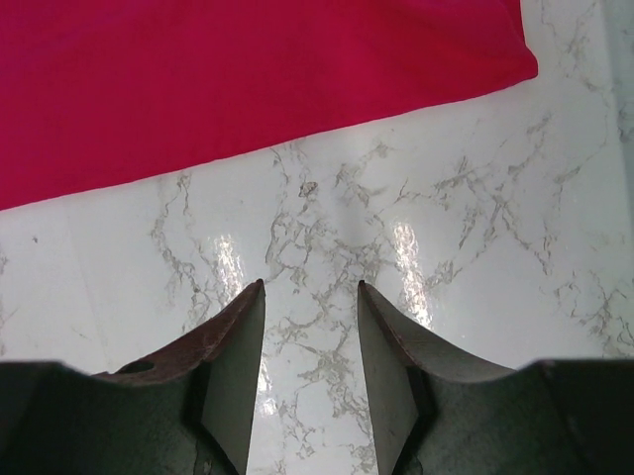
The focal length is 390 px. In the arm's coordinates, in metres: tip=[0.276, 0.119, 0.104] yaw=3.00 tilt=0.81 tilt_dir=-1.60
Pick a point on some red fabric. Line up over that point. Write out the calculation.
Red fabric: pixel (122, 91)
Going straight down, the gripper lands at: (329, 263)
Error right in the image ≈ -0.129 m
Error up in the image ≈ 0.108 m
Image right, in the arm's axes = (cos(yaw), sin(yaw)) = (cos(3.00), sin(3.00)) = (-0.990, 0.141)
Image up, in the arm's axes = (-sin(yaw), cos(yaw)) = (-0.141, -0.990)
Move = error right · image right + error up · image up = -0.129 · (-0.990, 0.141) + 0.108 · (-0.141, -0.990) = (0.112, -0.125) m
Goal = tip + move = (0.276, 0.119) + (0.112, -0.125) = (0.388, -0.006) m
Length of the move = √(0.112² + (-0.125)²) = 0.168 m
Lined up before moving (within 0.02 m)? 0.168 ≥ 0.02, so no
